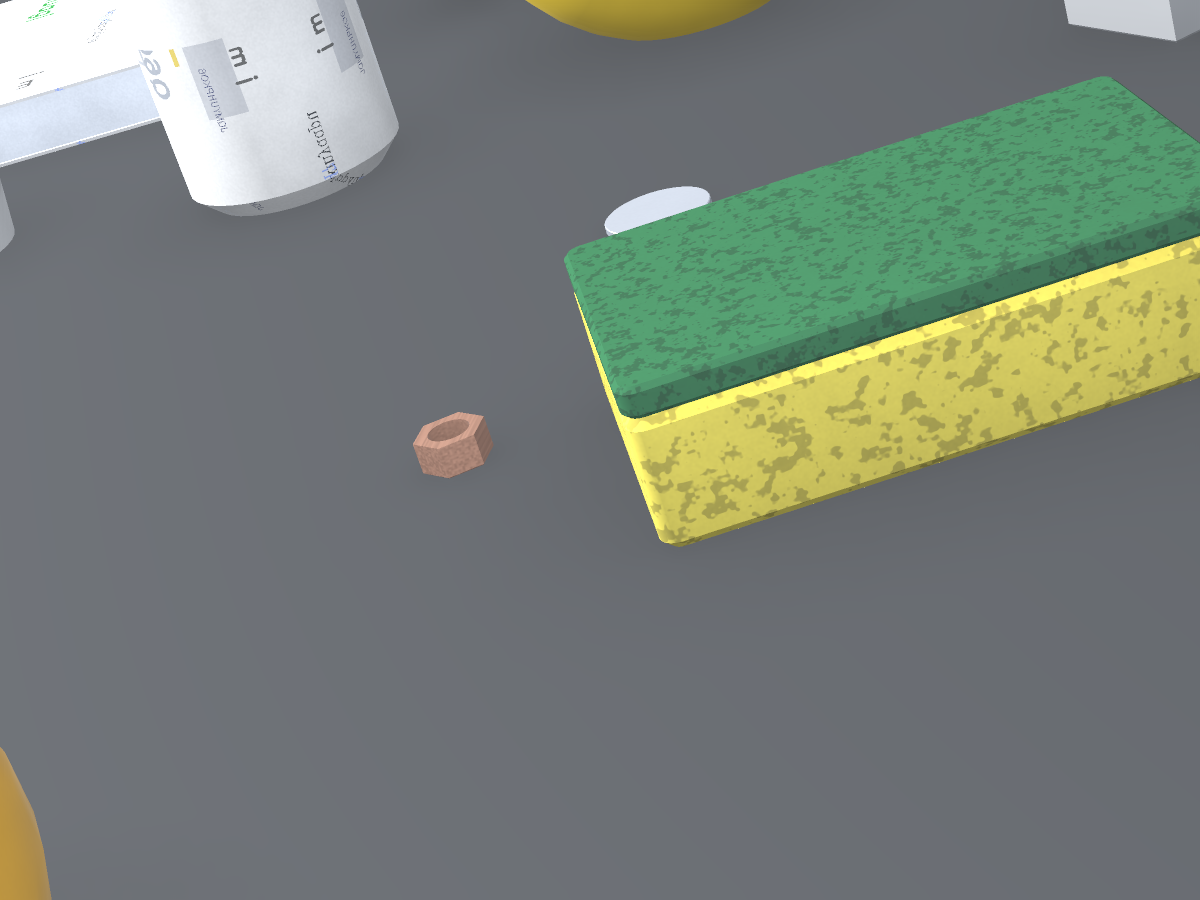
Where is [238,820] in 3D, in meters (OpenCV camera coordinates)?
(-0.056, 0.057, 0.346)

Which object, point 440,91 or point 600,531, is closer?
point 600,531

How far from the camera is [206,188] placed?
1.995ft

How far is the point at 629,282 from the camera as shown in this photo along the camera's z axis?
407 mm

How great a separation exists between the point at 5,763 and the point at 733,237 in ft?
0.577

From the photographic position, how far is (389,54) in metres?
0.722

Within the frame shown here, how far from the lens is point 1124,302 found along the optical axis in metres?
0.372

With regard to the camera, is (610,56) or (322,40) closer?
(322,40)

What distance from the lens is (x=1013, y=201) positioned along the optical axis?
1.278 ft

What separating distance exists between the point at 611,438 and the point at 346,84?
8.24 inches

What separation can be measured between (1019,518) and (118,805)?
0.151 m

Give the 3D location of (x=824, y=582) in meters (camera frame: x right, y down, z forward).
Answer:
(0.036, 0.021, 0.358)

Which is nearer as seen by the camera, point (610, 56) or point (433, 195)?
point (433, 195)

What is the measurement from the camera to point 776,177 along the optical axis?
0.524 meters

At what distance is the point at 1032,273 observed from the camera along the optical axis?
36.8 centimetres

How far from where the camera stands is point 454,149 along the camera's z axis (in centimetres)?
61.4

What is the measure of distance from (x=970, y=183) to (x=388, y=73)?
335 mm
